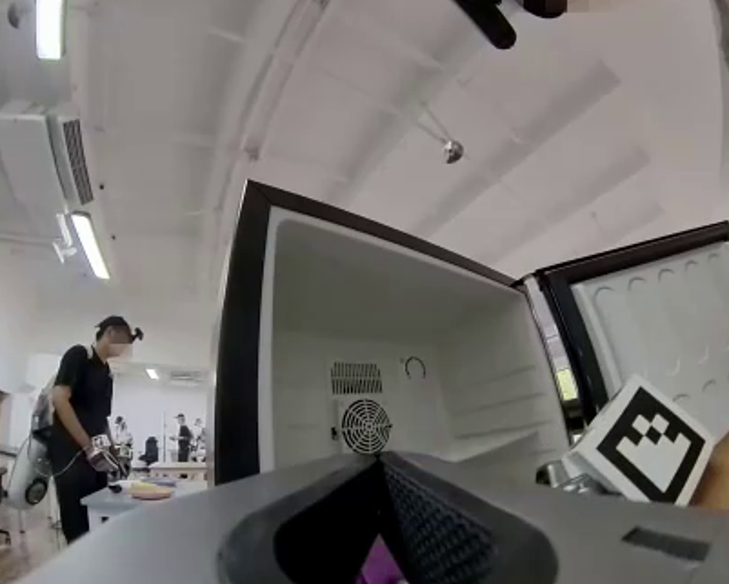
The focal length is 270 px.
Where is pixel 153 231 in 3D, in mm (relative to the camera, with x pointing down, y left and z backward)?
(-831, 2795, -3146)

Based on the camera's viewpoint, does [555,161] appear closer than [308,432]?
No

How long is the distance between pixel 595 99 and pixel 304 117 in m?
3.105

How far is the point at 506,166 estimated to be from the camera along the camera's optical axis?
9.796ft

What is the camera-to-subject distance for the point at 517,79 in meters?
2.082

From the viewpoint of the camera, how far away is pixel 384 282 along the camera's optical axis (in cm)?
31.0

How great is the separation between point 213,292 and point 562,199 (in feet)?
18.673

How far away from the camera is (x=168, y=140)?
2.217 meters

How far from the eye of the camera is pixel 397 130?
2580 mm

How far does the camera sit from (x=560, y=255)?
4024mm

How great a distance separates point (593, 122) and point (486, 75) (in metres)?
1.540

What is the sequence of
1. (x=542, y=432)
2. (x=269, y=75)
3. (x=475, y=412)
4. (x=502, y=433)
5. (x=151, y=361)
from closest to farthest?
(x=542, y=432), (x=502, y=433), (x=475, y=412), (x=269, y=75), (x=151, y=361)

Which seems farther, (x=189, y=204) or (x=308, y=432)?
(x=189, y=204)

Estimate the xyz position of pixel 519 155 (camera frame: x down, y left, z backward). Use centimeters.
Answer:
(-165.6, -181.5, -284.1)

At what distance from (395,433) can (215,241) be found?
382.1cm

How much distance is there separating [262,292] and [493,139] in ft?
11.061

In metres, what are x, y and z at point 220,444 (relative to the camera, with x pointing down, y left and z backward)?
(0.073, 0.071, -0.114)

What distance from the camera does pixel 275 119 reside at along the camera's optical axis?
2276 millimetres

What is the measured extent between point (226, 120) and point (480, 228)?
3.492m

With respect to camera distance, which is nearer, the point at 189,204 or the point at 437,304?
the point at 437,304

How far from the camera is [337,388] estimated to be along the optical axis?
0.390 metres

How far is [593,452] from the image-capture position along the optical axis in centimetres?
9.5

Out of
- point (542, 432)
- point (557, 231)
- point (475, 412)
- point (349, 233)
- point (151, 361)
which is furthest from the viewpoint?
point (151, 361)
